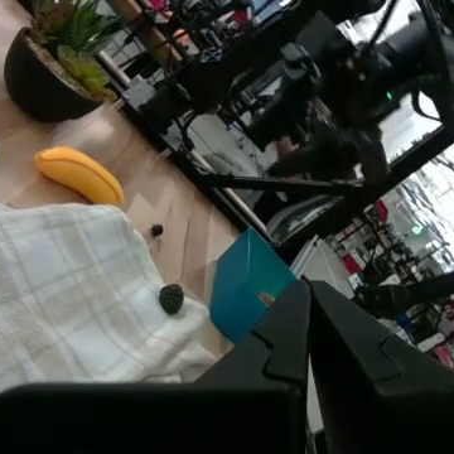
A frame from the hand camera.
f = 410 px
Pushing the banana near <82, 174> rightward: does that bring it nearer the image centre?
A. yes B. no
A
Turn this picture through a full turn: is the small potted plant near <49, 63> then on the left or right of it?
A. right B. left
B
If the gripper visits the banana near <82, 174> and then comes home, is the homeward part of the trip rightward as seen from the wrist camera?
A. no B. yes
B
